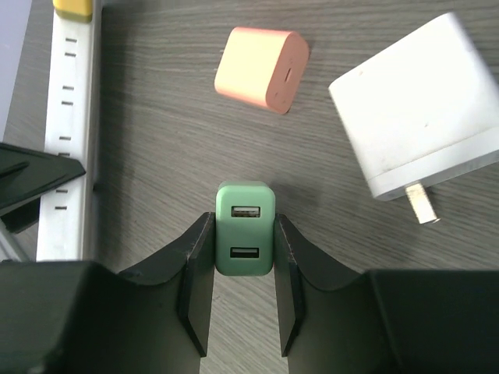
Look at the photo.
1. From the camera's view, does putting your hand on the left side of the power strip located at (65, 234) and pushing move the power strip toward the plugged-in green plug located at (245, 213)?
yes
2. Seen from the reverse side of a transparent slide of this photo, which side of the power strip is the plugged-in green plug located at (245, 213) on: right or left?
left
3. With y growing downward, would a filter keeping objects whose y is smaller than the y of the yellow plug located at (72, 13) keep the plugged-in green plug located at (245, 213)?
no
